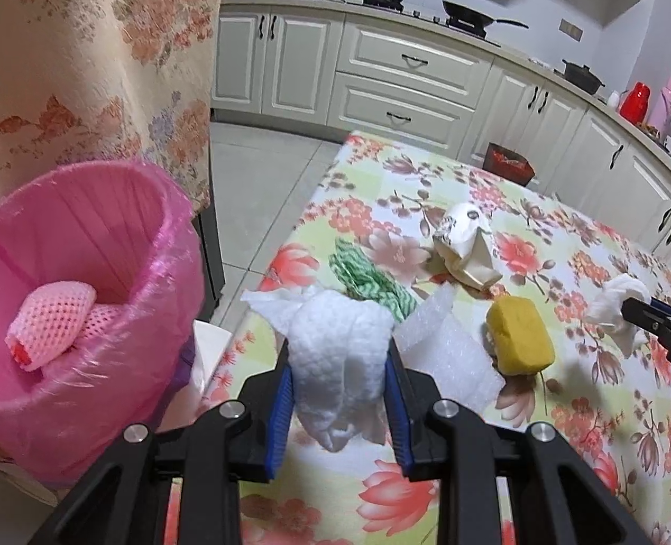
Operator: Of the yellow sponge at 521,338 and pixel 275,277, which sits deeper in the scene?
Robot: pixel 275,277
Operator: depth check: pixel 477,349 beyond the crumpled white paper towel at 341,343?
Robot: Yes
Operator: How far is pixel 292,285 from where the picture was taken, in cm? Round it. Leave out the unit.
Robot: 27
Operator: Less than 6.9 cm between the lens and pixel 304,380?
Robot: No
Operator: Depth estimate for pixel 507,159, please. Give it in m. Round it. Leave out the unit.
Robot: 1.38
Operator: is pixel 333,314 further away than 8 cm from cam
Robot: Yes
